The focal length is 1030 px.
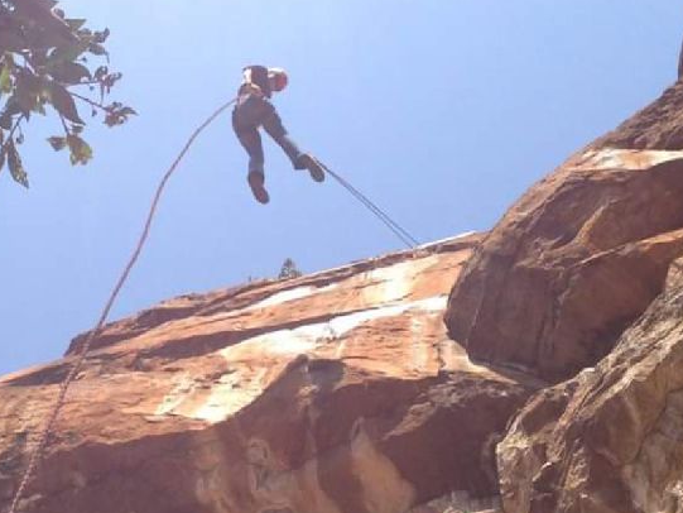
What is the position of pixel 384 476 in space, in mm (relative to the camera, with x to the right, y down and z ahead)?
(363, 1900, 9044)

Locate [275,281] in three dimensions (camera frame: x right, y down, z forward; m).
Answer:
(-0.94, 0.35, 14.73)

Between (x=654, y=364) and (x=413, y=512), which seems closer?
(x=654, y=364)

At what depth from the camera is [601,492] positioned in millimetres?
6207

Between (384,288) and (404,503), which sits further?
(384,288)

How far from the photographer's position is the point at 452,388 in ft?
30.4

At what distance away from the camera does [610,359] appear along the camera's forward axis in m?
6.88

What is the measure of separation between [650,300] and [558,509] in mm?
2557

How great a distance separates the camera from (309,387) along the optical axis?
9.80 metres

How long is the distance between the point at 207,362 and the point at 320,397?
2.06 meters

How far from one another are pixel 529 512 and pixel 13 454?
220 inches

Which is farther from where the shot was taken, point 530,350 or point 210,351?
point 210,351

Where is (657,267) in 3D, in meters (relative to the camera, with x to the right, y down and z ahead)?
(2.49, 0.08, 8.38)

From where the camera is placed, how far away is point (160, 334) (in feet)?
43.3

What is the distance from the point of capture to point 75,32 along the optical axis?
16.7 feet

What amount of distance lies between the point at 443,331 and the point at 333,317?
5.28ft

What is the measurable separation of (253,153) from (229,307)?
2.34m

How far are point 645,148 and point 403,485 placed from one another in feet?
12.8

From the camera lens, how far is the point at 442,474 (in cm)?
887

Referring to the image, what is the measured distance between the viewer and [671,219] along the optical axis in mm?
8947

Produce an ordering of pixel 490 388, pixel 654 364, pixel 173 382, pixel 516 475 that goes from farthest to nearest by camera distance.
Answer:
pixel 173 382 → pixel 490 388 → pixel 516 475 → pixel 654 364

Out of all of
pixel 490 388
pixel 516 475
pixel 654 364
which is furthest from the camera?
pixel 490 388

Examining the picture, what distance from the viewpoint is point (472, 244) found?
13.7 metres
